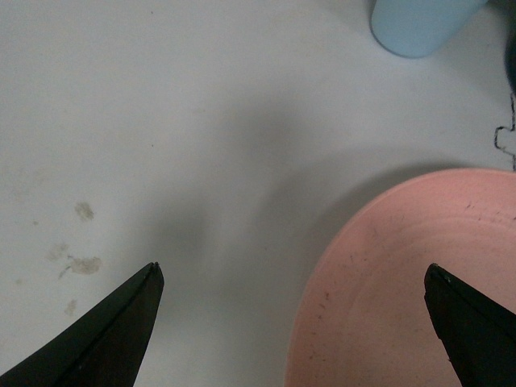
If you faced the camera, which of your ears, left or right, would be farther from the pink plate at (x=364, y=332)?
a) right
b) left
a
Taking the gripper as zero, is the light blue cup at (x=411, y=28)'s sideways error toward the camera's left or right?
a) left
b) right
b
